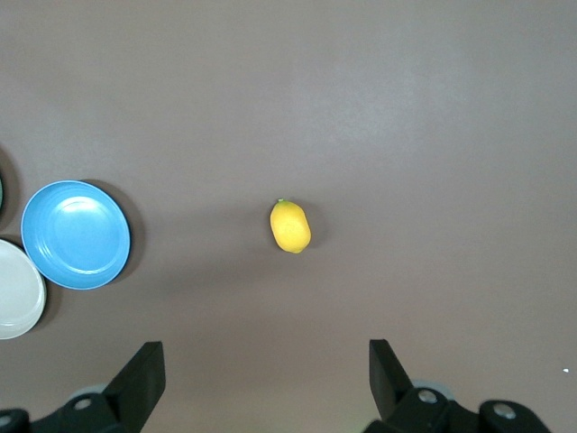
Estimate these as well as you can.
Judging from the image, how far is the yellow lemon located at (290, 226) from the blue plate located at (77, 234)? Reply in plain English.
Answer:
They're about 0.389 m apart.
In three-dimensional space, how far apart are point (71, 23) and point (94, 277)? Reply in plain English.
Answer:
roughly 0.429 m
From the camera, how far is point (326, 15)? Reply in plain English.
Answer:
Its depth is about 0.539 m.
the camera and point (486, 413) less than 0.21 m apart?
Answer:
yes
The yellow lemon located at (290, 226) is how far from the camera? Reply in plain English.
Answer:
Close to 0.543 m.
What's the distance to the blue plate located at (77, 234) from the camera position? Reply in plain English.
Answer:
Somewhere near 0.618 m.
How far off is point (71, 23) from whoever took this picture? Reply in plain English.
Answer:
Depth: 0.565 m.
